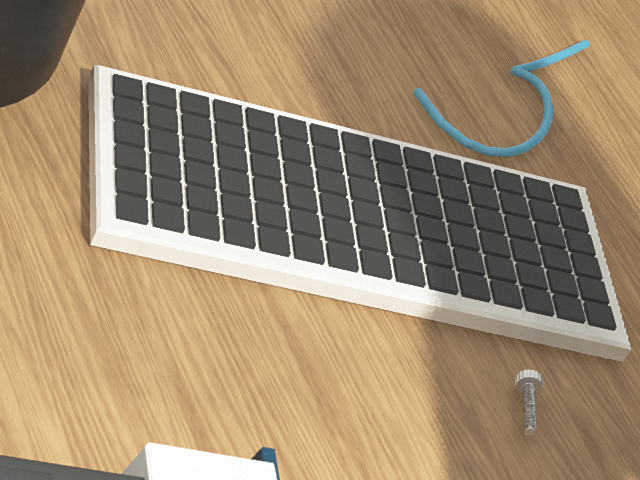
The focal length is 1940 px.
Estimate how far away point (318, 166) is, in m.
1.049
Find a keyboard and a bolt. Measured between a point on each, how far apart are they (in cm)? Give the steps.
Keyboard: pixel (345, 215), depth ≈ 102.6 cm
Bolt: pixel (529, 389), depth ≈ 99.5 cm
Gap across the image ≈ 13.0 cm
Depth gap = 102.6 − 99.5 = 3.1 cm
Total distance = √(gap across the image² + depth gap²) = √(13.0² + 3.1²) = 13.4 cm
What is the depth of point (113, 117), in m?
1.014
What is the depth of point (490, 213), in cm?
107.7
